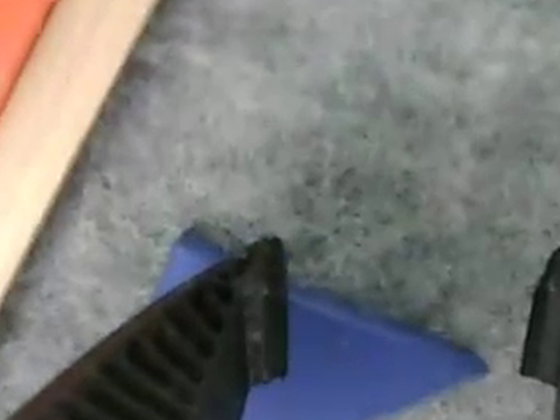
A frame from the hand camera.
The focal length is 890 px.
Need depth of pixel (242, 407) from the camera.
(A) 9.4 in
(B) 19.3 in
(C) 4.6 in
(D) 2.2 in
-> (C) 4.6 in
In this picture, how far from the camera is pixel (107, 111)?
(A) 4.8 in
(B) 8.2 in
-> (A) 4.8 in
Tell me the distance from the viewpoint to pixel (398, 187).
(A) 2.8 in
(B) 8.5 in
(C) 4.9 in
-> (C) 4.9 in
